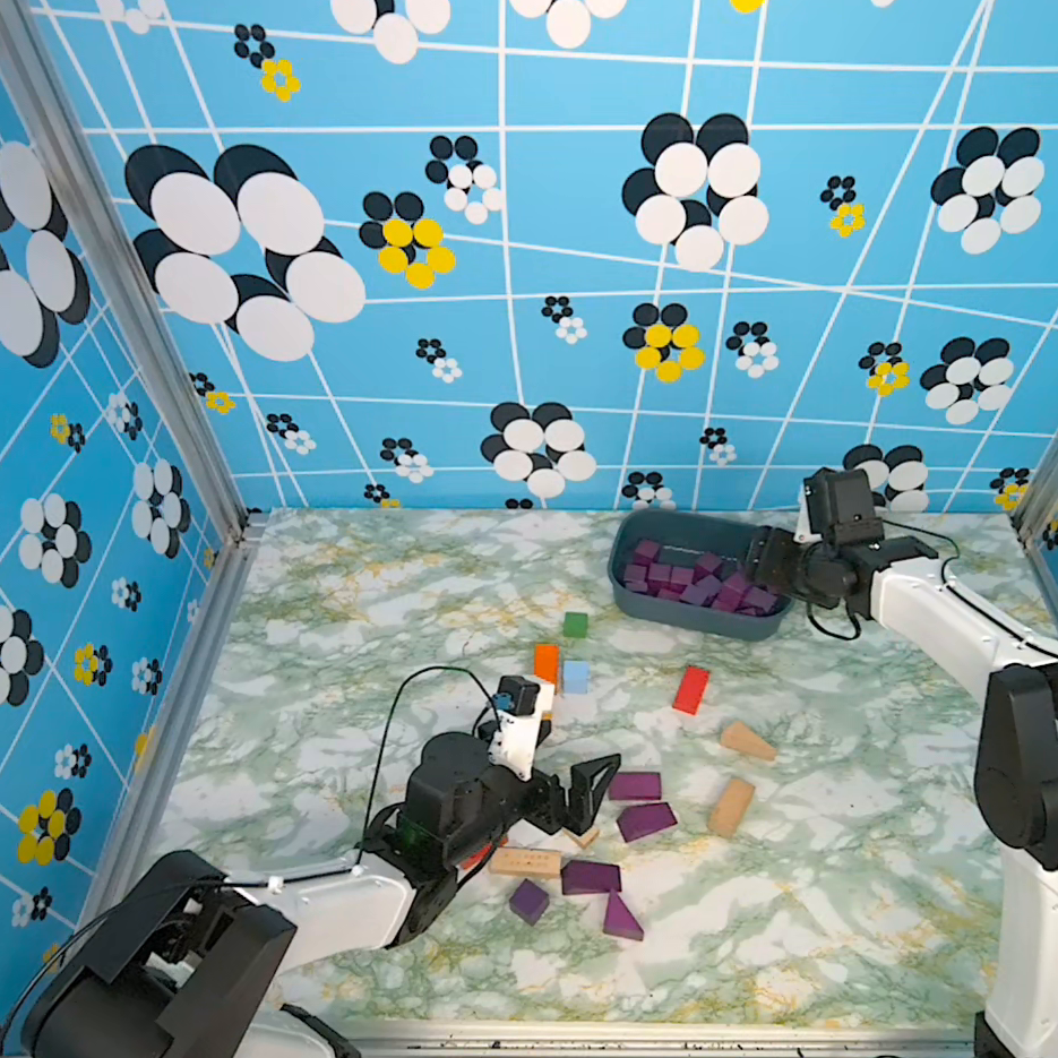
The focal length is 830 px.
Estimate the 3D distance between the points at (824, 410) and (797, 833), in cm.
56.4
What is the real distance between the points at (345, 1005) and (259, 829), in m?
0.22
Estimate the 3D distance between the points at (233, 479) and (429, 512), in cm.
28.7
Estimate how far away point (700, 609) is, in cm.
108.0
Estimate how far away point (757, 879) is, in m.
0.89
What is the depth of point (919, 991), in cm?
82.3
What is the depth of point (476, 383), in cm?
110.1
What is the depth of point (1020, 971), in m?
0.63
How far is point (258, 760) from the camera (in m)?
0.98
